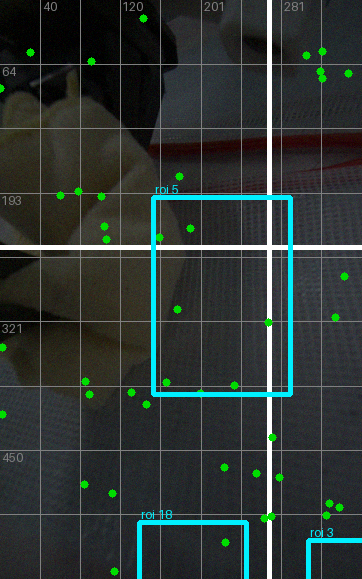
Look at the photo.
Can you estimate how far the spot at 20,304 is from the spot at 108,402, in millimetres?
I'd say 59 millimeters.
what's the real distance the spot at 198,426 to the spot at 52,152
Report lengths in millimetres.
Close to 112 millimeters.
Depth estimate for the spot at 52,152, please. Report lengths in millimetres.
Maybe 70 millimeters.
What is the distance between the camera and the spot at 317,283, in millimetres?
Roughly 89 millimeters from the viewpoint.
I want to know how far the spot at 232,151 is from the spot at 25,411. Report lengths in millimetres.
Straight line: 206 millimeters.
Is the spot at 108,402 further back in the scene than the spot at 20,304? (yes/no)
yes
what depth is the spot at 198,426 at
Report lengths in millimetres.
79 millimeters or so.
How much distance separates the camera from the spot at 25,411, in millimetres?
The camera is 106 millimeters from the spot at 25,411.
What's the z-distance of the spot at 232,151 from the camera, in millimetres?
Close to 153 millimeters.
